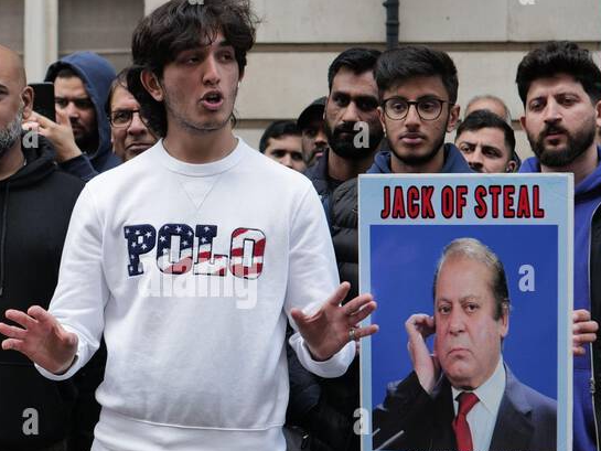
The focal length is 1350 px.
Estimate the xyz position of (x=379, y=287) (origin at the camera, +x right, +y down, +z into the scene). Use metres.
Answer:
(0.25, 0.19, 4.28)

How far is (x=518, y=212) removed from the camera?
14.2 feet

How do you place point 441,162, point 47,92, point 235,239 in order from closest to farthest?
1. point 235,239
2. point 441,162
3. point 47,92

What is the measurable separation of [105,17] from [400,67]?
665 cm

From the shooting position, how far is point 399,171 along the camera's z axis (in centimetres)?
466

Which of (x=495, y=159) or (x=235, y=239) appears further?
(x=495, y=159)

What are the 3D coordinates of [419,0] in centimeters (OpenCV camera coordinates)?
(85, -162, 1005)

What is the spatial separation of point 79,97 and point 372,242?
2.29m

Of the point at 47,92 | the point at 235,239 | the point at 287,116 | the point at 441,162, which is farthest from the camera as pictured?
the point at 287,116

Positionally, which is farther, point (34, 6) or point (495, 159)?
point (34, 6)

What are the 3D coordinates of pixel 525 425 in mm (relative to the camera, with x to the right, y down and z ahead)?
(702, 625, 4260)

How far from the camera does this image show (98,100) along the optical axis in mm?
6139

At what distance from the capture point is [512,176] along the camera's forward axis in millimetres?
4301

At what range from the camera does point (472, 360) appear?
14.0ft

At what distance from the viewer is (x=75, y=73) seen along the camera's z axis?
20.4 feet

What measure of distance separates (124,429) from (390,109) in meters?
1.53

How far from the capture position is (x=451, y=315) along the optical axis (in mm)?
4281

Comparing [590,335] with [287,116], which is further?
[287,116]

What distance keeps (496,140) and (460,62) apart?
3.56 meters

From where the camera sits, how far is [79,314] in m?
3.81

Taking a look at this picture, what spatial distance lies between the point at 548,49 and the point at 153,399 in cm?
198

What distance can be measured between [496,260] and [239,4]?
3.72 feet

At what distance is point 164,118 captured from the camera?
156 inches
